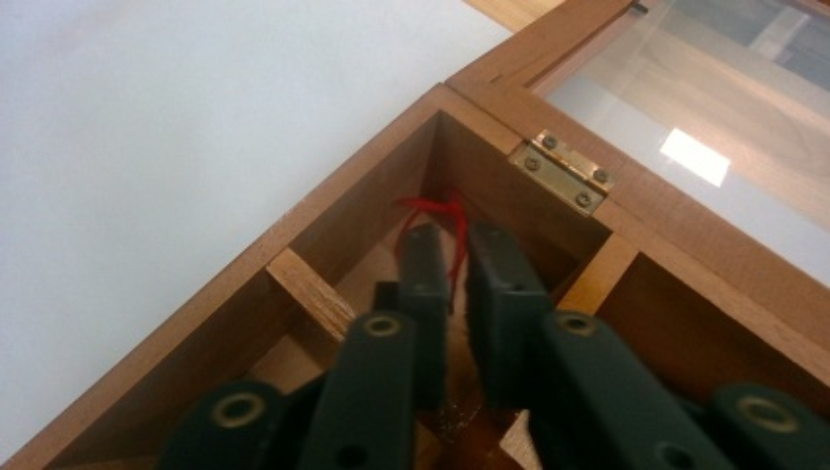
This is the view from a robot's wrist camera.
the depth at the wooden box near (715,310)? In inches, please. The depth is 4 in.
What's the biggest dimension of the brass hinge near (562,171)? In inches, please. Best guess, 1 in.
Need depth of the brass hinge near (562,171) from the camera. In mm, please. 112 mm from the camera.
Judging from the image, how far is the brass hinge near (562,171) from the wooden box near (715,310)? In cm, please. About 5 cm.
